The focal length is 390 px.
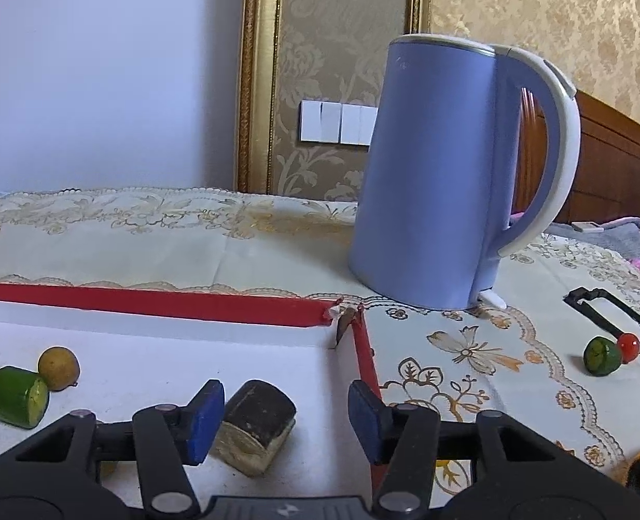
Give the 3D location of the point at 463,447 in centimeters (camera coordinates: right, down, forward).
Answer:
(3.6, 4.5, 8.3)

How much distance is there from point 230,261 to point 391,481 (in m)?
0.329

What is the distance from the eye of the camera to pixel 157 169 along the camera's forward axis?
0.845m

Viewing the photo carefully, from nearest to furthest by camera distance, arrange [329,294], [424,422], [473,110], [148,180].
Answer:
[424,422]
[473,110]
[329,294]
[148,180]

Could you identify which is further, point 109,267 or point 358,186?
point 358,186

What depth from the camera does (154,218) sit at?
454 mm

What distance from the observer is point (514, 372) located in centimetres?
25.5

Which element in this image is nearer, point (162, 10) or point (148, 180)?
point (162, 10)

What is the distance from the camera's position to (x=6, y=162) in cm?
71.8

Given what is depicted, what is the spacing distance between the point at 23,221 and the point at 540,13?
4.326 ft

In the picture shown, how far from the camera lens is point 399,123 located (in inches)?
11.88

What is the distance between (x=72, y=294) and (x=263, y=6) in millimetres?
688

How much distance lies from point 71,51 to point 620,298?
3.727ft

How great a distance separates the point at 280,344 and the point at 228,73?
0.748 meters

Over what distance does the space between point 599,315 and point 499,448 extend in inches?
14.96

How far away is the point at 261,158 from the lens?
79.7 cm

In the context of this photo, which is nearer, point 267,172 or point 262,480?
point 262,480

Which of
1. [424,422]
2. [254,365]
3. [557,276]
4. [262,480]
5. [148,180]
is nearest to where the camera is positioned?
[424,422]

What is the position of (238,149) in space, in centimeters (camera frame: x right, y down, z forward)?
(-16.8, -23.6, 78.5)

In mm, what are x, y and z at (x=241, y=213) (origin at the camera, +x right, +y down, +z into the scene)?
(-102, -62, 500)

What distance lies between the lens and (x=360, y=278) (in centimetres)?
36.3

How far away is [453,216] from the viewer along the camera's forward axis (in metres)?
0.300

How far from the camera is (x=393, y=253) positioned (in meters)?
0.328
